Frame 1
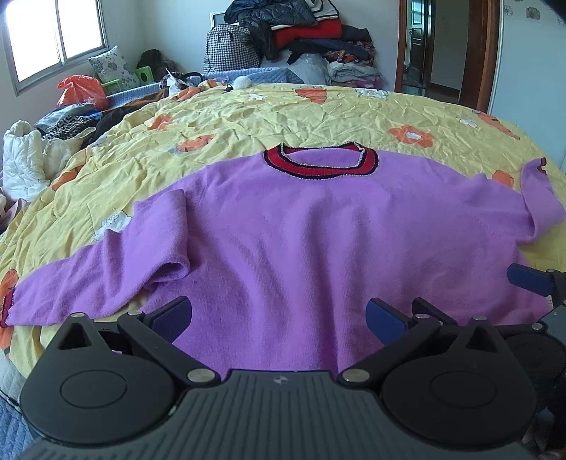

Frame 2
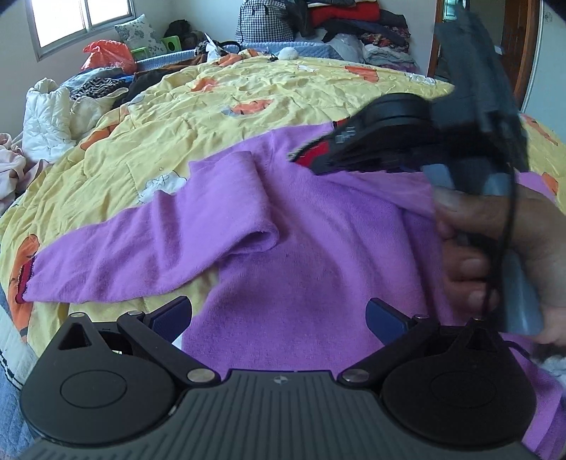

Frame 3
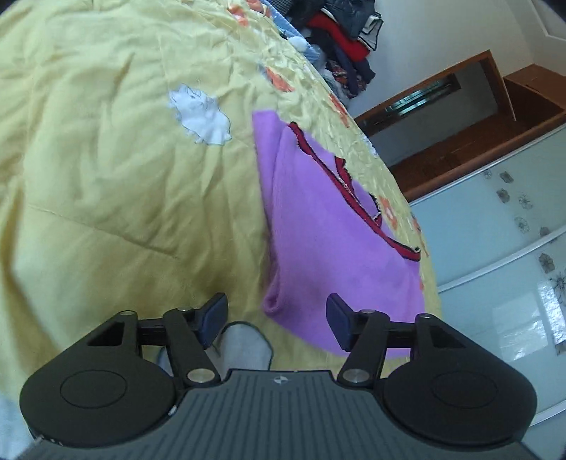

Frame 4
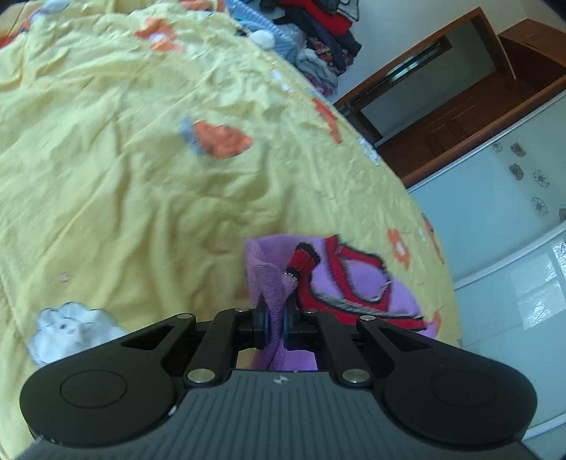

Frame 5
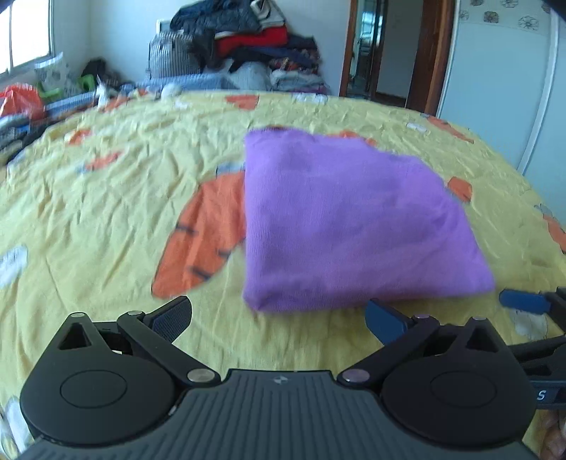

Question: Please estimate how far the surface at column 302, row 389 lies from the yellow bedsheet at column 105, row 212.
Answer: 31.1 centimeters

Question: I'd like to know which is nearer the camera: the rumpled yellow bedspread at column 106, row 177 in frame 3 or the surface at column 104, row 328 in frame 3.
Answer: the surface at column 104, row 328 in frame 3

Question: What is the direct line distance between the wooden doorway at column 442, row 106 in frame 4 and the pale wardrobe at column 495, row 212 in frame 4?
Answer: 192.9 centimeters

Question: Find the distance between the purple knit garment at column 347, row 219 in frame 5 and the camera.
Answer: 23.5 centimeters

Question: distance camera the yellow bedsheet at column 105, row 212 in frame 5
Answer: 26.9 centimeters

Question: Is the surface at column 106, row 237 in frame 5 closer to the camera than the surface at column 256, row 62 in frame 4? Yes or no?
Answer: yes

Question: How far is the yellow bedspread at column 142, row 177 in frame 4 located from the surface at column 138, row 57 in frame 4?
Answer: 16.0 centimeters

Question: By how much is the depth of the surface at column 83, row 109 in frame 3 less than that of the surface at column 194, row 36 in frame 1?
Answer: 196.8 centimeters

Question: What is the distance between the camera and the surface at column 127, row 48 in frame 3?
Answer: 14.9 centimeters

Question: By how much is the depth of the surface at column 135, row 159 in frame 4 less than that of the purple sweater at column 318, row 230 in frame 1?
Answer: 10.4 centimeters

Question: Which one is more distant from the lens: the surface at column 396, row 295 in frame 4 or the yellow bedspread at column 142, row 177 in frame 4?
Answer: the surface at column 396, row 295 in frame 4

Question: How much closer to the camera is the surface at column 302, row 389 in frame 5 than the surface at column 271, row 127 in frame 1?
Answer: 44.5 centimeters

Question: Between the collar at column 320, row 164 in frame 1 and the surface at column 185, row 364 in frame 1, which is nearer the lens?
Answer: the surface at column 185, row 364 in frame 1

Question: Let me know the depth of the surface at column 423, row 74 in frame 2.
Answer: 185.9 centimeters

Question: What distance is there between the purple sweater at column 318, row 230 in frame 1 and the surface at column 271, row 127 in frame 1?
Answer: 31.1 centimeters

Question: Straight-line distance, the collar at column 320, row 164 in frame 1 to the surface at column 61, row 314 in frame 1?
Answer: 40.1 centimeters

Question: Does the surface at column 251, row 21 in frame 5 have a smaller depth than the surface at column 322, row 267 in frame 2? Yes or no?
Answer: no

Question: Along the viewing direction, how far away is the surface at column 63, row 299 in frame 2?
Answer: 19.3 centimeters

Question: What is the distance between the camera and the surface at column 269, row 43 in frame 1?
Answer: 159.0 centimeters

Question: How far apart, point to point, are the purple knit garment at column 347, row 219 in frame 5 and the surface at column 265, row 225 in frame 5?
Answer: 7.5 centimeters

